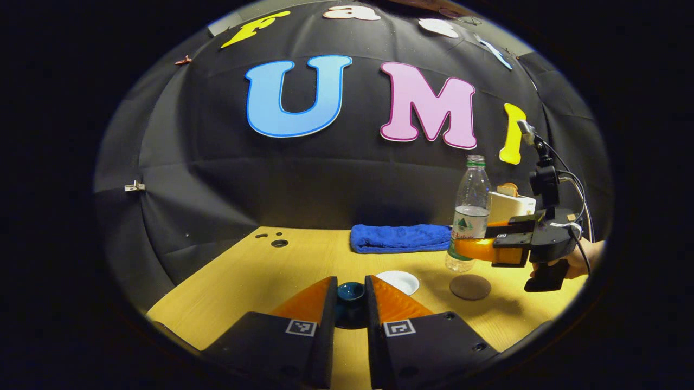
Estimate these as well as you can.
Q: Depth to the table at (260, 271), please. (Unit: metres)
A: 0.334
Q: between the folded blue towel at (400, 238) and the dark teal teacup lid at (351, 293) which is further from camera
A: folded blue towel
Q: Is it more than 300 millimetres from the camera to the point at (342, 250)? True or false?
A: true
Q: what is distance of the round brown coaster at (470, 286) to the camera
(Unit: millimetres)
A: 249
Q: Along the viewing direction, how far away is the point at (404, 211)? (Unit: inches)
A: 23.1
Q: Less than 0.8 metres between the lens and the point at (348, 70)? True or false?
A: true
